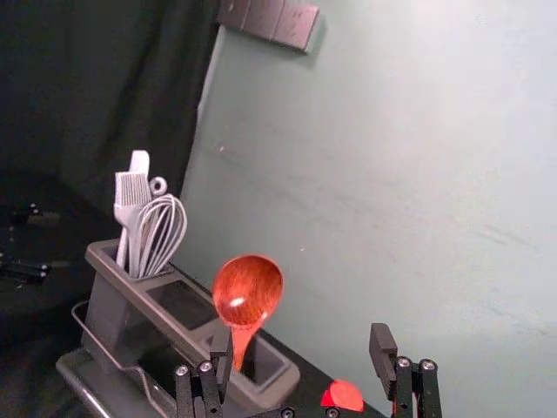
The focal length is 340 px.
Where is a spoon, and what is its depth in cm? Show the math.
Pixel: (248, 282)
Edges: (213, 291), (264, 321)
Size in the image = √((264 - 213)² + (321 - 291)²) = 59 px
True size ≈ 5.3 cm
Depth = focal length · true size / size in the image = 340 · 5.3 / 59 = 30.5 cm
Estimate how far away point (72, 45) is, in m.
0.713
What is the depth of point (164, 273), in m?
0.343
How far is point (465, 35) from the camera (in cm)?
65.1
